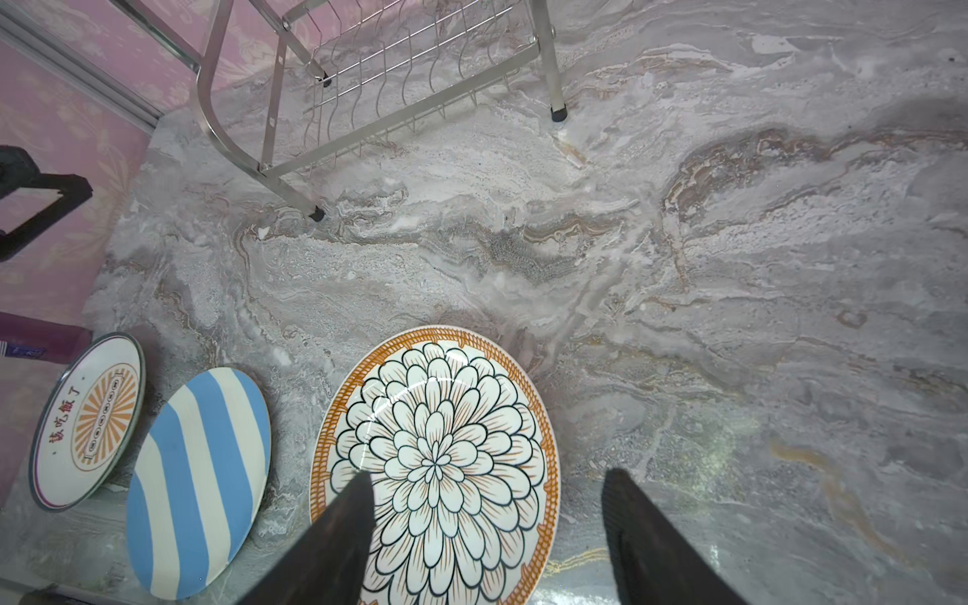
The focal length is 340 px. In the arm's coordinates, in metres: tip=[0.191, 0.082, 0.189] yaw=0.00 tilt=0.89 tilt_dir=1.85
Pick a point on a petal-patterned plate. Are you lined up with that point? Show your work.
Petal-patterned plate: at (435, 417)
Spot straight below the gripper: (556, 459)
Offset right in the picture ≈ -0.106 m
Offset up in the picture ≈ 0.029 m
Picture right, in the arm's axes = (cos(yaw), sin(yaw)) = (cos(0.00), sin(0.00)) = (1.000, 0.000)
Picture up, in the arm's axes = (-sin(yaw), cos(yaw)) = (0.000, 1.000)
Move = offset right × picture right + offset up × picture up = -0.106 × (1.000, 0.000) + 0.029 × (0.000, 1.000) = (-0.106, 0.029) m
Goal = tip + move = (0.191, 0.082) + (-0.106, 0.029) = (0.085, 0.111) m
Length of the move = √((-0.106)² + 0.029²) = 0.110 m
Lined up (within 0.02 m)? 0.110 ≥ 0.02, so no
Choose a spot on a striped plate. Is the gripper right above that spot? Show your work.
Striped plate: at (203, 459)
Spot straight below the gripper: (556, 459)
Offset right in the picture ≈ -0.383 m
Offset up in the picture ≈ -0.004 m
Picture right, in the arm's axes = (cos(yaw), sin(yaw)) = (cos(0.00), sin(0.00)) = (1.000, 0.000)
Picture up, in the arm's axes = (-sin(yaw), cos(yaw)) = (0.000, 1.000)
Move = offset right × picture right + offset up × picture up = -0.383 × (1.000, 0.000) + (-0.004) × (0.000, 1.000) = (-0.383, -0.004) m
Goal = tip + move = (0.191, 0.082) + (-0.383, -0.004) = (-0.192, 0.078) m
Length of the move = √((-0.383)² + (-0.004)²) = 0.383 m
Lined up (within 0.02 m)? 0.383 ≥ 0.02, so no
